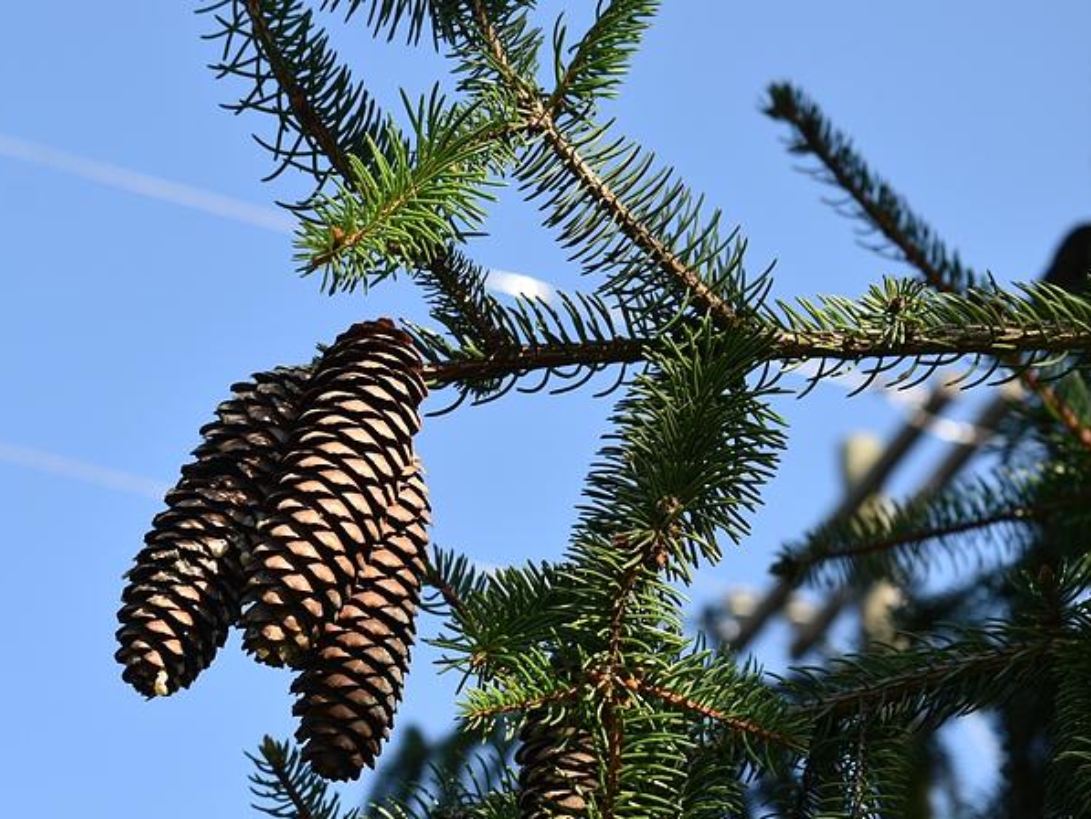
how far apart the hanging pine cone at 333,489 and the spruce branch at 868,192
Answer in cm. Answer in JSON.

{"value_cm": 49.0}

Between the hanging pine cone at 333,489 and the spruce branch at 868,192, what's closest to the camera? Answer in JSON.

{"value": "hanging pine cone"}

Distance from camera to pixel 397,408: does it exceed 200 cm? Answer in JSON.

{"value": false}

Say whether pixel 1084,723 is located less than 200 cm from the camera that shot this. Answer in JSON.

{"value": true}

